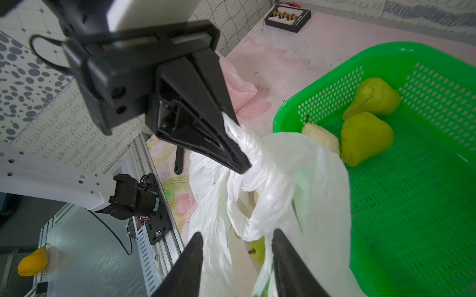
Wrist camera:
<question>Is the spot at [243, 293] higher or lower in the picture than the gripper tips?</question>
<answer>In the picture, the spot at [243, 293] appears lower than the gripper tips.</answer>
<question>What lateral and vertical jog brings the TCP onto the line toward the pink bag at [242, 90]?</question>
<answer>For a straight-on approach to the pink bag at [242, 90], shift the end effector 12 mm to the right and 18 mm up.</answer>
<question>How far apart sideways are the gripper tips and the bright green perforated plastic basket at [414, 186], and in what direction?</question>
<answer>Seen from the wrist camera, the bright green perforated plastic basket at [414, 186] is offset from the fingertips by 287 mm to the right.</answer>
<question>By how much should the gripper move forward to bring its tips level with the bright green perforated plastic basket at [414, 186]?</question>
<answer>The axial distance from the jaws to the bright green perforated plastic basket at [414, 186] is 153 mm.</answer>
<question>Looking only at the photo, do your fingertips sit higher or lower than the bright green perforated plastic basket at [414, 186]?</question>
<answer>In the photo, the fingertips appear lower than the bright green perforated plastic basket at [414, 186].</answer>
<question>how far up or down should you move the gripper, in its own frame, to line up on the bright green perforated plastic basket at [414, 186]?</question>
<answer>In the tool frame, the vertical correction needed to align with the bright green perforated plastic basket at [414, 186] is 88 mm down.</answer>
